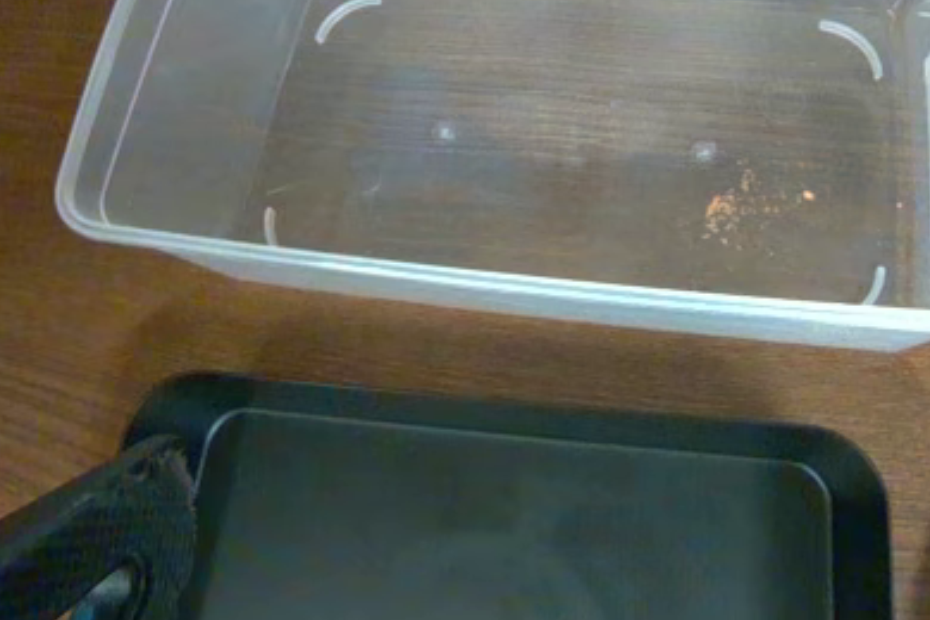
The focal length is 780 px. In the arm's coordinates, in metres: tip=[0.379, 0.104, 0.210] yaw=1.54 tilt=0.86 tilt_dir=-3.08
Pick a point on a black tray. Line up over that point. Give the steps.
Black tray: pixel (406, 511)
Where the gripper would land: (633, 512)
Error right in the image ≈ -0.088 m
Error up in the image ≈ -0.001 m
Image right, in the arm's axes = (cos(yaw), sin(yaw)) = (cos(1.54), sin(1.54)) = (0.031, 1.000)
Image up, in the arm's axes = (-sin(yaw), cos(yaw)) = (-1.000, 0.031)
Move = error right × image right + error up × image up = -0.088 × (0.031, 1.000) + (-0.001) × (-1.000, 0.031) = (-0.002, -0.088) m
Goal = tip + move = (0.379, 0.104) + (-0.002, -0.088) = (0.377, 0.016) m
Distance to move = √((-0.002)² + (-0.088)²) = 0.088 m
Lined up before moving (within 0.02 m)? 0.088 ≥ 0.02, so no
